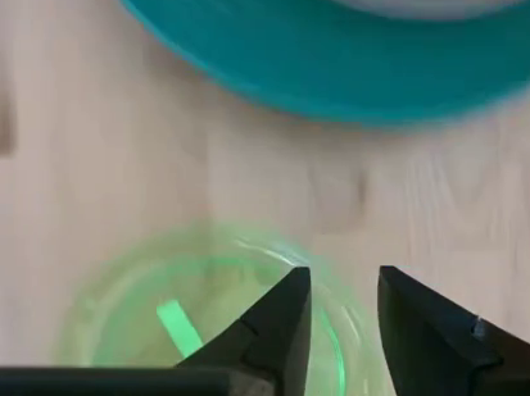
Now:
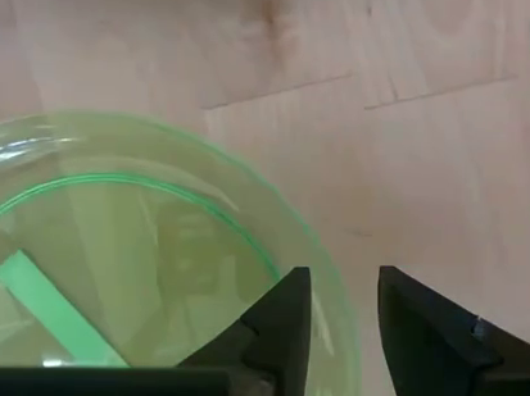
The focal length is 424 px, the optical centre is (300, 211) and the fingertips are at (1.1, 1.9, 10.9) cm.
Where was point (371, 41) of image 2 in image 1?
[418, 208]
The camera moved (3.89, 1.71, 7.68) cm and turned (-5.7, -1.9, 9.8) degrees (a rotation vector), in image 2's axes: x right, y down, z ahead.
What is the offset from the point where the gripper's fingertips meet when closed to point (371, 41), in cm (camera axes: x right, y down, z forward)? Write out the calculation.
In image 1: (418, 208)
Lens distortion: small
Without the rotation = (418, 208) rotated by (5.7, 1.9, -9.8) degrees = (428, 144)
Parallax in y = 144 - 41 = 103 px
Pixels from centre = 144 - 211 = -67 px
Depth = (focal length * move down - pixels from centre * move ahead) / parallax = (424 * 1.71 - (-67) * 7.68) / 103 = (725.04 - (-514.56)) / 103 = 1239.6 / 103 = 12.0 cm
Right of the camera = (x - centre x) * depth / focal length = (371 - 300) * 12.0 / 424 = 2.0 cm
Down from the camera = (y - centre y) * depth / focal length = (41 - 211) * 12.0 / 424 = -4.8 cm
From the fingertips = (right, down, depth) - fingertips = (2.0, -4.8, 12.0) - (1.1, 1.9, 10.9) = (0.9, -6.7, 1.1) cm
Between the fingers? no
